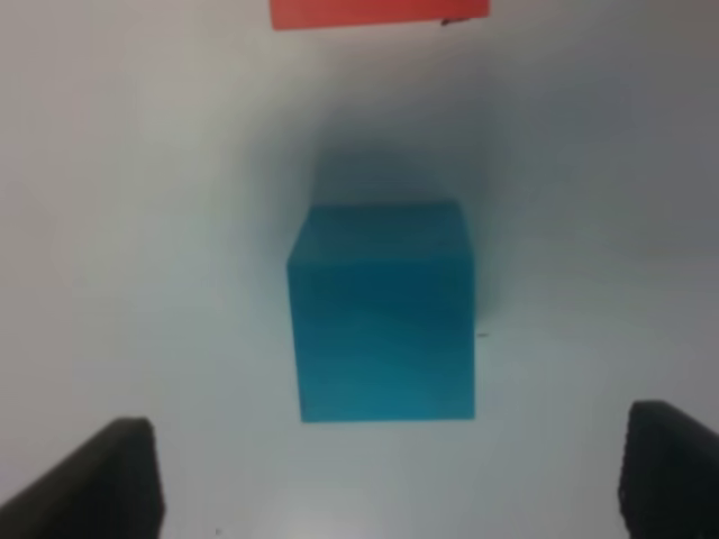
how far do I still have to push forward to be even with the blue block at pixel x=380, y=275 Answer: 34 millimetres
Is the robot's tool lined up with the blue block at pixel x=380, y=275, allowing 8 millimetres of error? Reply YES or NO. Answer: NO
